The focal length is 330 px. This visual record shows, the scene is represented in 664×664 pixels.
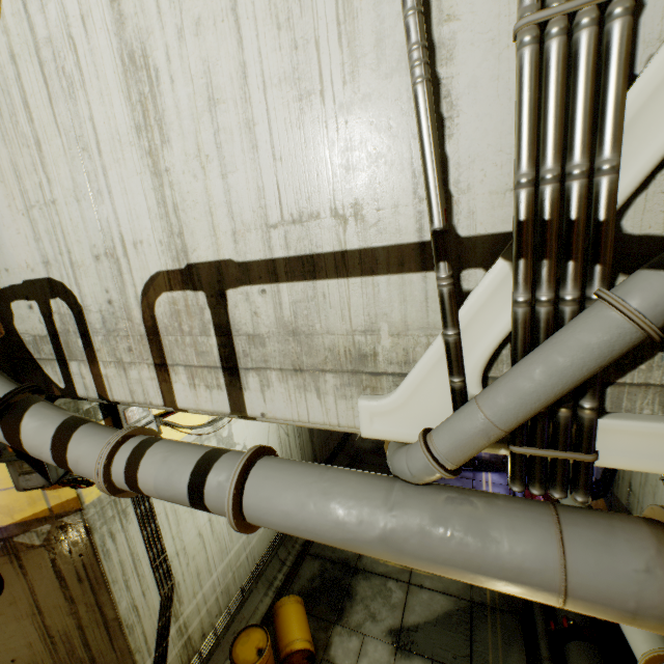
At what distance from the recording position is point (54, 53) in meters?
2.73

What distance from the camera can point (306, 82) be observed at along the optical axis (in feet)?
6.69

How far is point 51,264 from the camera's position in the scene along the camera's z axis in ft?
11.4

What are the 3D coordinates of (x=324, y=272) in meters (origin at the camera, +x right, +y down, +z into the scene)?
(-0.05, -0.42, 2.32)

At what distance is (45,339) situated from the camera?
3.89 metres

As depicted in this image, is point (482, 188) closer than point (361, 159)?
Yes

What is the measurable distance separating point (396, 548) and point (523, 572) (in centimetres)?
66

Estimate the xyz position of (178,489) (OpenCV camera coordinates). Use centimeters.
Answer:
(-123, 126, 267)

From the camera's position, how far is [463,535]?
1848mm

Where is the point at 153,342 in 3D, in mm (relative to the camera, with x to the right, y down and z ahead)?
(-1720, 105, 3191)

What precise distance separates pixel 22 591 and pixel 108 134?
6.53m

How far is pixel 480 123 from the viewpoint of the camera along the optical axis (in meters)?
1.76

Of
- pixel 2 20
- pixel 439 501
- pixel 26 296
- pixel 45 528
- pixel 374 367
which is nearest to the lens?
pixel 439 501

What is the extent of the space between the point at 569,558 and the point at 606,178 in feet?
6.02

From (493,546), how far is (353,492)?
832 millimetres

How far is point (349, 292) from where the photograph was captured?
7.52 feet

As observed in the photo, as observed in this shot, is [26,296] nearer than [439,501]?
No

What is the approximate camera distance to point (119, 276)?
10.3 ft

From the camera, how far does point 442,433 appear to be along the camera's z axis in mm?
1951

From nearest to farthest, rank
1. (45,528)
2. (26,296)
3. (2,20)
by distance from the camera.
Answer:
(2,20), (26,296), (45,528)

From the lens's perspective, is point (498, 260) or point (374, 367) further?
point (374, 367)

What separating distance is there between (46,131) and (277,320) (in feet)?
9.14

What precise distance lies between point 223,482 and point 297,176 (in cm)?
228
